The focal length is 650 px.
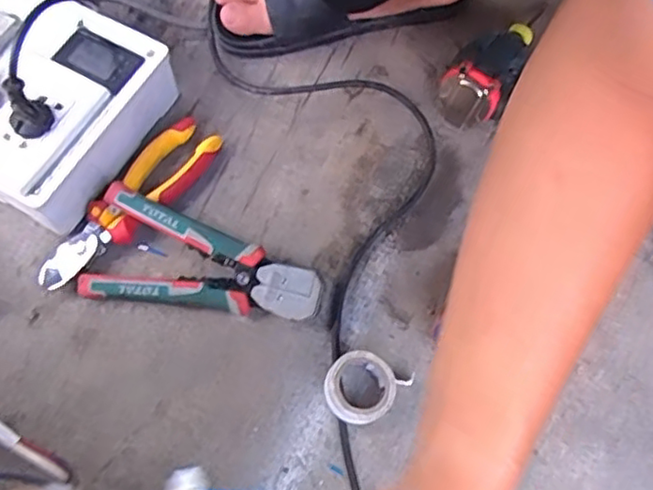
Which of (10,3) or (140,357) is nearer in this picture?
(140,357)

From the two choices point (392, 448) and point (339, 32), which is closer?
point (392, 448)

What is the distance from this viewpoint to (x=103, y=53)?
0.595 m

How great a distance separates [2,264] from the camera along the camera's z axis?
1.890 ft

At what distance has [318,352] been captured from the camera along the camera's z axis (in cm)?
54.8

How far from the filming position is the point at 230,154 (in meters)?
0.619

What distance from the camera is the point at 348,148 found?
62.4 cm

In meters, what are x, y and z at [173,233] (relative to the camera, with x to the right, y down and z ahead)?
(-0.132, -0.010, 0.557)

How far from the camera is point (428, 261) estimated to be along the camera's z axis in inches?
22.80

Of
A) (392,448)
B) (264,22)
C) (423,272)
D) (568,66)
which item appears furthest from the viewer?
(264,22)

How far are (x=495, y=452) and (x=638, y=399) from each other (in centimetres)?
30.0

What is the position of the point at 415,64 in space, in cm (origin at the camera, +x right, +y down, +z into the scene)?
(9.0, -18.3, 65.5)

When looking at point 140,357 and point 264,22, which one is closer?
point 140,357

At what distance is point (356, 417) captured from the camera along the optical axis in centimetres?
50.6

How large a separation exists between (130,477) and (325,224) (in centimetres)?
26.7

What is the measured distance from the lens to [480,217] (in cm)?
34.4

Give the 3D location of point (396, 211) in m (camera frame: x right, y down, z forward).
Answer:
(0.064, -0.031, 0.594)

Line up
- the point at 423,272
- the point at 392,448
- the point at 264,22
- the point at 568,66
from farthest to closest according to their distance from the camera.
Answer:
the point at 264,22 → the point at 423,272 → the point at 392,448 → the point at 568,66

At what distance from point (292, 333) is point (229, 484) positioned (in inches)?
5.13

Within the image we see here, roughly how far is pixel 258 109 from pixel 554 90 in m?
0.374

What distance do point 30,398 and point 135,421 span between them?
91 mm

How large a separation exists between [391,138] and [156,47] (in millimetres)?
235

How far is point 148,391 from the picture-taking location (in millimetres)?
536
